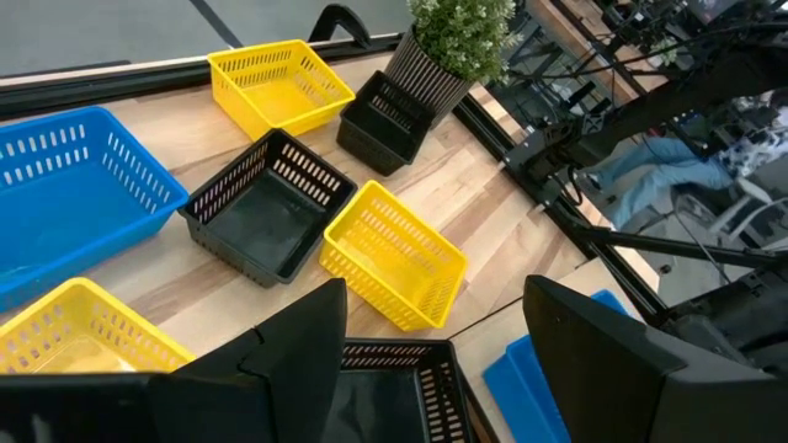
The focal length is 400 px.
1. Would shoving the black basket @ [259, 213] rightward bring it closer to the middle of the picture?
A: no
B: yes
B
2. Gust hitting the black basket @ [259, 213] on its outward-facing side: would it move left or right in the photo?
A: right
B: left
A
